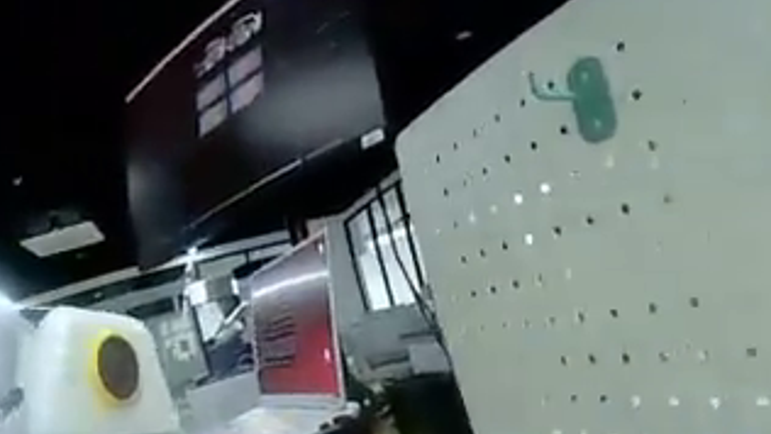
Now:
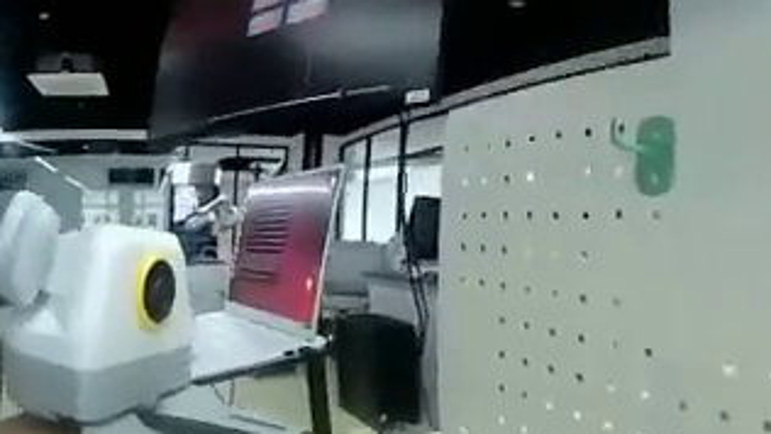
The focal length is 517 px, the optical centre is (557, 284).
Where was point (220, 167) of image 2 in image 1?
[234, 276]
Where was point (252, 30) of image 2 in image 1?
[203, 129]
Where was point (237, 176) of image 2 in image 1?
[252, 281]
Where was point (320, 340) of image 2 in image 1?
[353, 406]
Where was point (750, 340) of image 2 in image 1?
[751, 256]
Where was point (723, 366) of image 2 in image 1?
[733, 296]
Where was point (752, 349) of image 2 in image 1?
[758, 266]
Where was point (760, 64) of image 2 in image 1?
out of view
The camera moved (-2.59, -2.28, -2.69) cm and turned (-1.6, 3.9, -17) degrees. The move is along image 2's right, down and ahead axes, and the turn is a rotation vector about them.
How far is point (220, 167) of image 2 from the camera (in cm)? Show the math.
Match in image 1: (234, 276)
Lens distortion: too large to triangulate
Estimated depth ≈ 454.3 cm
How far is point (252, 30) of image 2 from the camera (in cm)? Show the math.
Match in image 1: (203, 129)
Lens distortion: too large to triangulate
Estimated depth ≈ 61.1 cm
